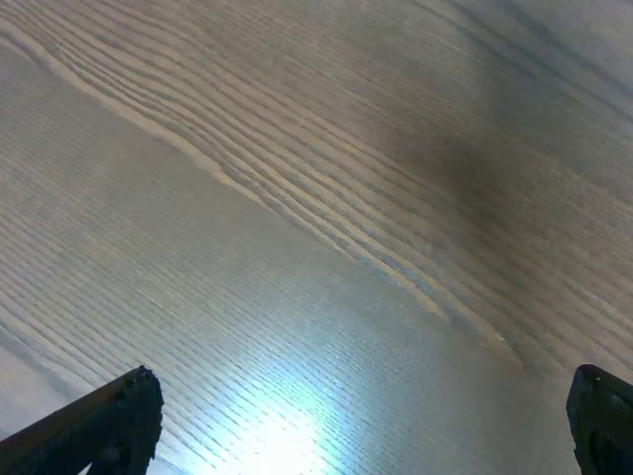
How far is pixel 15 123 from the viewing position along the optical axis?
36.0 centimetres

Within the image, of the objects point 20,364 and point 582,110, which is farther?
point 20,364

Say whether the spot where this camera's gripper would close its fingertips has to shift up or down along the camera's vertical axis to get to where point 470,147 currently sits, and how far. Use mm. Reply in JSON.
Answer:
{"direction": "up", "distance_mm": 101}

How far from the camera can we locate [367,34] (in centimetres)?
33.2

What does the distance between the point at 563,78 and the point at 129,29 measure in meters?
0.344

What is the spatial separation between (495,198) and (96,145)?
30.7 cm

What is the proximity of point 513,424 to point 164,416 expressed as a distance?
24.6cm

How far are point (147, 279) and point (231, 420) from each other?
12.0 cm

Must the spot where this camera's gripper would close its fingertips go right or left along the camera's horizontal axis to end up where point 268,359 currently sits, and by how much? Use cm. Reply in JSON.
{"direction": "left", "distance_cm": 4.1}

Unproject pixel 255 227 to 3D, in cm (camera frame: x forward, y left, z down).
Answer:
(32.3, 4.4, -0.7)

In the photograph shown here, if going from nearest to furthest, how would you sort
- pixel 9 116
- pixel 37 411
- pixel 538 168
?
pixel 538 168 → pixel 37 411 → pixel 9 116

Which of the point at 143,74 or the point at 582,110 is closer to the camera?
the point at 582,110

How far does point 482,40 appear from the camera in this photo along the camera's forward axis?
1.048 feet

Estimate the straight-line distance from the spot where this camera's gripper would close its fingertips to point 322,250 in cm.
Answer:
22.1

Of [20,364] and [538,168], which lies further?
[20,364]

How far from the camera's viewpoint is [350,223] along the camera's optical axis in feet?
1.031

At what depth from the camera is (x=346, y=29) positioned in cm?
33.4

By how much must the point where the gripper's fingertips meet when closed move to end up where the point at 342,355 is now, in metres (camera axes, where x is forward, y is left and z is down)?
(0.209, -0.011, 0.050)

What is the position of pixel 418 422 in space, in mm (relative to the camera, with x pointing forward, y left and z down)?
(291, -71, 129)

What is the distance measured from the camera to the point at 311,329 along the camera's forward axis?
0.309m

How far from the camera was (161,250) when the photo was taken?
1.085 ft

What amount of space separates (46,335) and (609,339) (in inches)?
16.07

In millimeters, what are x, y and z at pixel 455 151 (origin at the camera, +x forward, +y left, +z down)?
(311, -104, -64)

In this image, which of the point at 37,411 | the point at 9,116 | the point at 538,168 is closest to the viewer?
the point at 538,168

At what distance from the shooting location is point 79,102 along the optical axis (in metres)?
0.355

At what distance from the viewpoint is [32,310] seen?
338 mm

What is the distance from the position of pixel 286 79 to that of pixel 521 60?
0.181 metres
